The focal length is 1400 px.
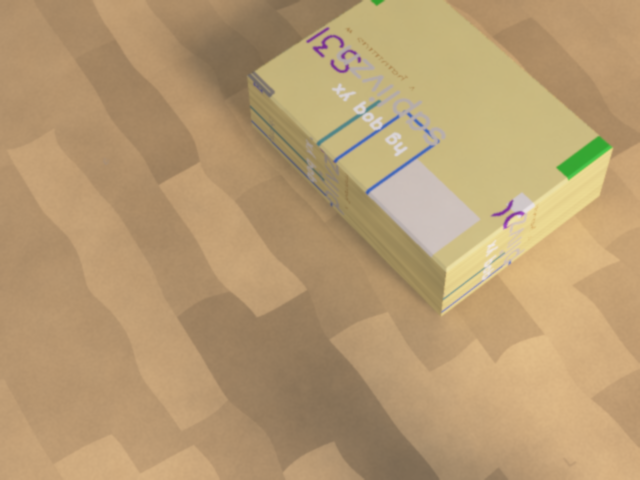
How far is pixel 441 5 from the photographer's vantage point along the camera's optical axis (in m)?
0.438

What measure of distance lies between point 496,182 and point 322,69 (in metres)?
0.065

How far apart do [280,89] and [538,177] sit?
82 mm

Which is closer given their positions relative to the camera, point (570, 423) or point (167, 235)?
point (570, 423)

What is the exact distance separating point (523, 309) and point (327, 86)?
3.49 inches

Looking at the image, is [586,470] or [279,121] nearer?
[586,470]

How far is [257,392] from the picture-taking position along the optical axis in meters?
0.401

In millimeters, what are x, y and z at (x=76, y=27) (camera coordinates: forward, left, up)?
(472, 82, 71)

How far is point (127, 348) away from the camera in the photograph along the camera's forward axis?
409 mm

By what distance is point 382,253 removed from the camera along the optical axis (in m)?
0.420

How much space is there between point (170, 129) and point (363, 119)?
0.069m

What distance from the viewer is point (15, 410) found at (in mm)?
399

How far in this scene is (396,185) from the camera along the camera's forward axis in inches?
15.89

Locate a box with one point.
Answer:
(428, 142)

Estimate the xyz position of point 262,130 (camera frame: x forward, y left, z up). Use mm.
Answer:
(443, 18, 35)

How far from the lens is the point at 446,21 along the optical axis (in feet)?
1.427

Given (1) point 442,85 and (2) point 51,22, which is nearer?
(1) point 442,85

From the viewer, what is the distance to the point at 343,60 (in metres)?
0.428
